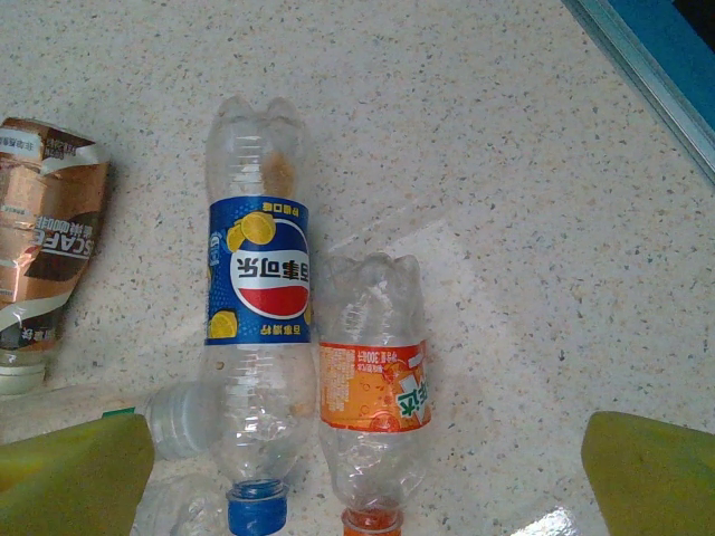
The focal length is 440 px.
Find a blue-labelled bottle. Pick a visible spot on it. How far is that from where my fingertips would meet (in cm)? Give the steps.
Where the fingertips would meet: pixel (365, 434), depth ≈ 9.3 cm
Blue-labelled bottle: pixel (257, 365), depth ≈ 21.7 cm
Forward = object depth − fingertip depth = 21.7 − 9.3 = 12.4 cm
Right of the fingertips ≈ -5.2 cm
Down from the fingertips ≈ 1.2 cm
Straight-line distance = √(forward² + right² + down²) = √(12.4² + (-5.2)² + 1.2²) = 13.5 cm
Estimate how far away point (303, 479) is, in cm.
25.5
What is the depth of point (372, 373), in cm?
20.8
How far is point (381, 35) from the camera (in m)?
0.304
